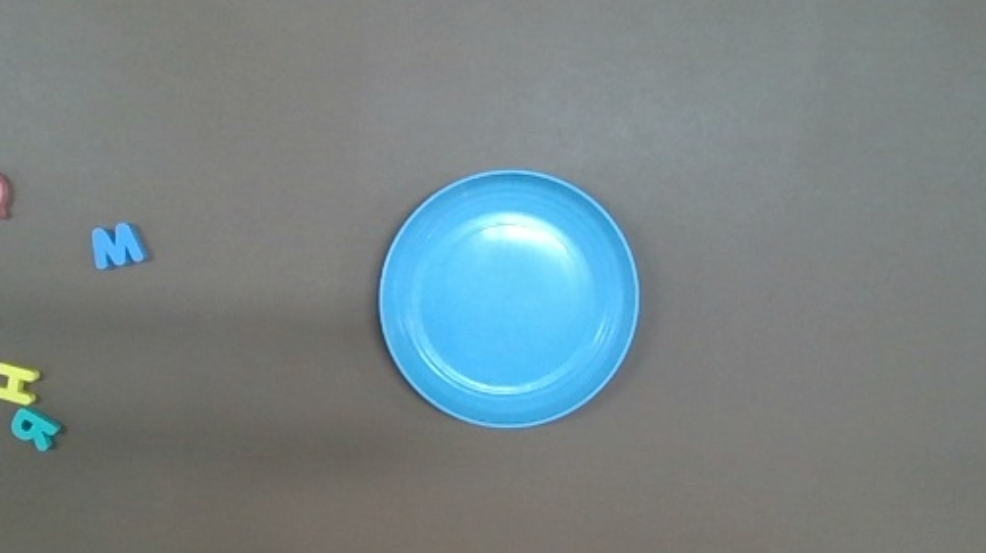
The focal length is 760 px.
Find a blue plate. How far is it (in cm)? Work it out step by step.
Pixel: (510, 281)
Opposite edges: (381, 299), (638, 299)
Apparent size = 638 - 381 = 257 px
Real size ≈ 19.5 cm
Depth = focal length × real size / apparent size = 760 × 19.5 / 257 = 57.7 cm
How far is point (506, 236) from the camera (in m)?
0.58
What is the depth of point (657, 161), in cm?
57.4
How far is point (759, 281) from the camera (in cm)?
59.3
